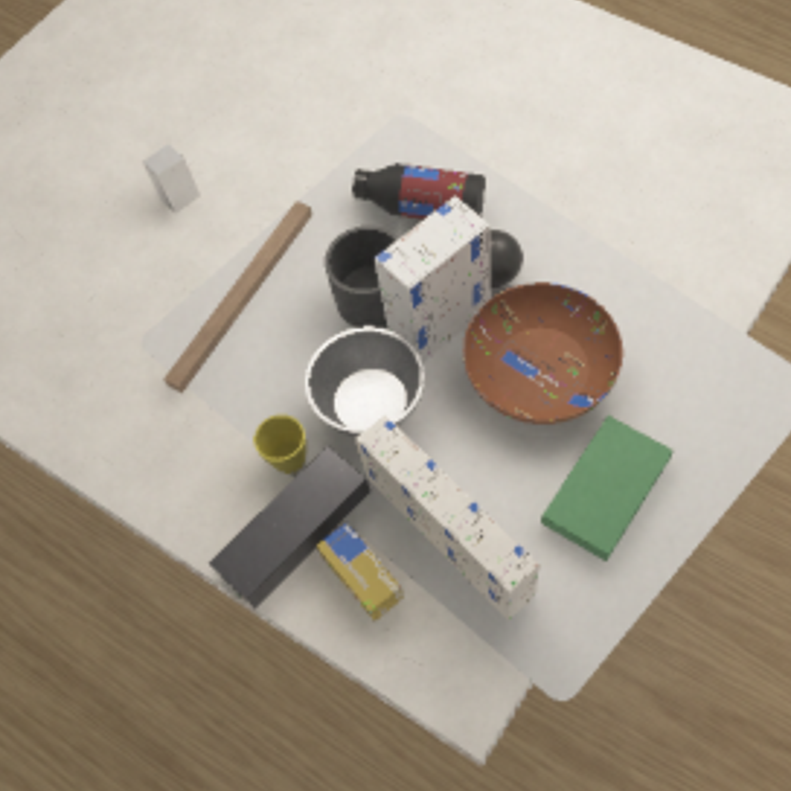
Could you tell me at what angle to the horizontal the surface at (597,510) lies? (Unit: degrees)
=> Around 0 degrees.
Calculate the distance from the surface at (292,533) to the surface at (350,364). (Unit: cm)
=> Around 18.0 centimeters.
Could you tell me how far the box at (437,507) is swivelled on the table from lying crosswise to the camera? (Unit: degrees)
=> Around 49 degrees.
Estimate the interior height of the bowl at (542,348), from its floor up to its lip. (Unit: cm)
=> Around 3.5 centimeters.
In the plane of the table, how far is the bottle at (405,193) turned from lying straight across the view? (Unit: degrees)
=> Around 14 degrees.
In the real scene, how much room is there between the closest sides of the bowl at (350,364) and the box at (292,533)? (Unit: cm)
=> Around 1.6 centimeters.
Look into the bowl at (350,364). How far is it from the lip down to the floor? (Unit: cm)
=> Around 4.2 centimeters.
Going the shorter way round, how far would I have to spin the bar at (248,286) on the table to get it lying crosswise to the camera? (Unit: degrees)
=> Around 60 degrees.
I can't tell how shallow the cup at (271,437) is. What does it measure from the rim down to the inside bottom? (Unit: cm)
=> Around 3.8 centimeters.
